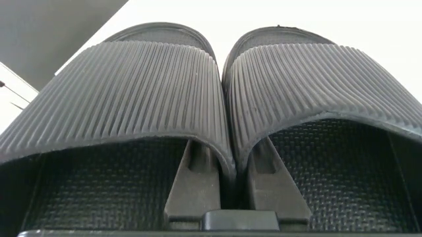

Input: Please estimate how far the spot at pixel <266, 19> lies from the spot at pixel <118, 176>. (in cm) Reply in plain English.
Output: Straight-line distance, the spot at pixel <266, 19> to the spot at pixel <118, 176>: 31.1 centimetres.
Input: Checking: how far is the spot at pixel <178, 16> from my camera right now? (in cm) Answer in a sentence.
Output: The camera is separated from the spot at pixel <178, 16> by 34.2 centimetres.
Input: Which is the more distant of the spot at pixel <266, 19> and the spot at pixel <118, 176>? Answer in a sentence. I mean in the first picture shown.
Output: Of the spot at pixel <266, 19> and the spot at pixel <118, 176>, the more remote from the camera is the spot at pixel <266, 19>.
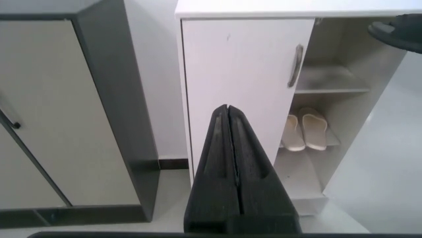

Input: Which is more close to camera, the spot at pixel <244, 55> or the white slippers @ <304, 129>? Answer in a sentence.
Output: Out of the spot at pixel <244, 55> and the white slippers @ <304, 129>, closest to the camera is the spot at pixel <244, 55>.
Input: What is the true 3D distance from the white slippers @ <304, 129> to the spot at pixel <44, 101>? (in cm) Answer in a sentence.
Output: The vector from the white slippers @ <304, 129> to the spot at pixel <44, 101> has a length of 75.0 centimetres.
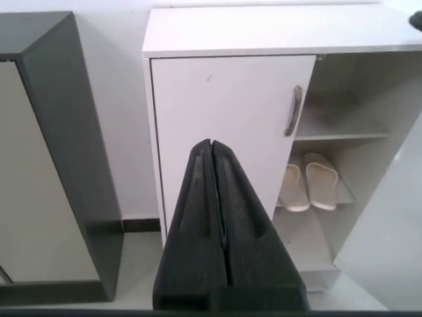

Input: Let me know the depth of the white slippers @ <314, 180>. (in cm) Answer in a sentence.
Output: The white slippers @ <314, 180> sit 81.4 centimetres from the camera.
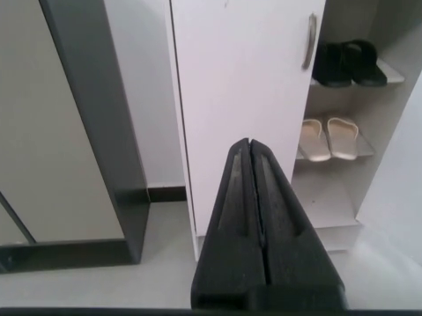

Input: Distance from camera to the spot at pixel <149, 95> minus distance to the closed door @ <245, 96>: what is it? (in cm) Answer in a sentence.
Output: The difference in camera distance, the spot at pixel <149, 95> minus the closed door @ <245, 96>, is 29.9 centimetres.
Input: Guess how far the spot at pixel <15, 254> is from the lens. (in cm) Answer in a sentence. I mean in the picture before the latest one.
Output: Judging by eye, the spot at pixel <15, 254> is 68.7 centimetres from the camera.
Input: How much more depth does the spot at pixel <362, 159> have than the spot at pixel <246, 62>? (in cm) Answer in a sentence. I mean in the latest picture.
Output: From the camera, the spot at pixel <362, 159> is more distant than the spot at pixel <246, 62> by 28.6 centimetres.
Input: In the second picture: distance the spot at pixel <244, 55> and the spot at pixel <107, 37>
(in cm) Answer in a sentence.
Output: distance from the spot at pixel <244, 55> to the spot at pixel <107, 37> is roughly 32.1 centimetres
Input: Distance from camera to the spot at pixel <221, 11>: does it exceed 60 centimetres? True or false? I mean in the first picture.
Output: False
